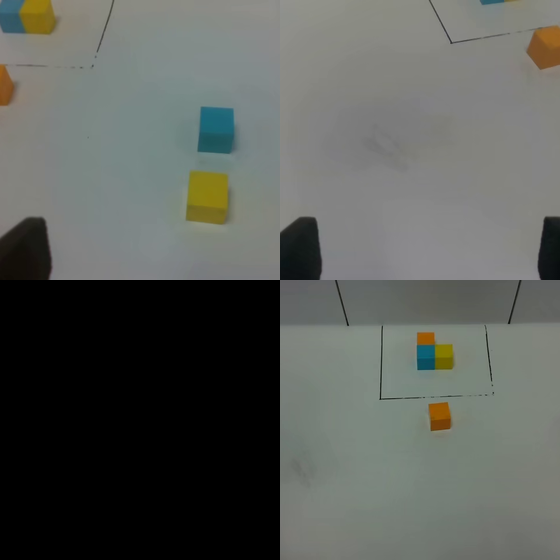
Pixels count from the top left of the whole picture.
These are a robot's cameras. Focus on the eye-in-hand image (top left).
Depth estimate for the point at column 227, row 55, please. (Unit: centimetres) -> 53.7 centimetres.
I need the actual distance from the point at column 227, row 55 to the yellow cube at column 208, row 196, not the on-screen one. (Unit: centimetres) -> My estimate is 27.2 centimetres.
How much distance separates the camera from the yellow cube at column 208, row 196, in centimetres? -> Maybe 35.0 centimetres.
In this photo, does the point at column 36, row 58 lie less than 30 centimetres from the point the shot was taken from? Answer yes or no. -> no
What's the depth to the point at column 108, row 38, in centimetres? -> Depth: 58.0 centimetres.
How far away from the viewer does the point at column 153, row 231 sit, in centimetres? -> I'd say 36.6 centimetres.
